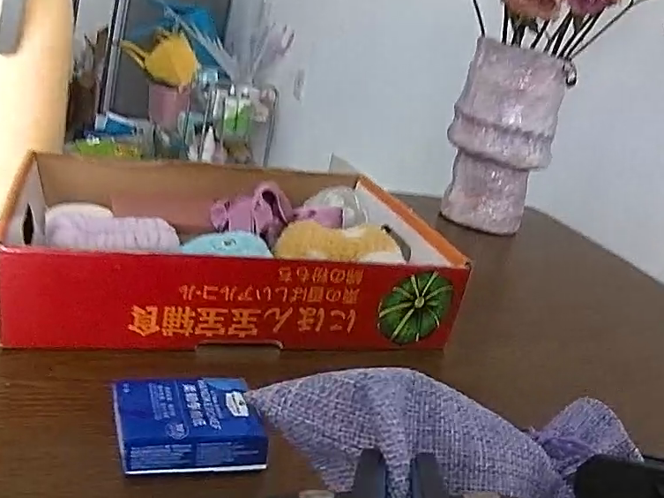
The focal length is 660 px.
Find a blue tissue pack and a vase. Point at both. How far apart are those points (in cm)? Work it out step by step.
Blue tissue pack: pixel (172, 424), depth: about 30.9 cm
Vase: pixel (504, 113), depth: about 77.7 cm
Gap across the image: about 37.7 cm
Depth gap = 77.7 - 30.9 = 46.8 cm
Straight-line distance = sqrt(gap across the image^2 + depth gap^2) = sqrt(37.7^2 + 46.8^2) = 60.1 cm
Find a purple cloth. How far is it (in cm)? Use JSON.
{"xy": [333, 416], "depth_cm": 15.7}
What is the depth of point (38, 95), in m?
0.514
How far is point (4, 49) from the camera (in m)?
0.461
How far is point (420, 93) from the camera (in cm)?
141.8
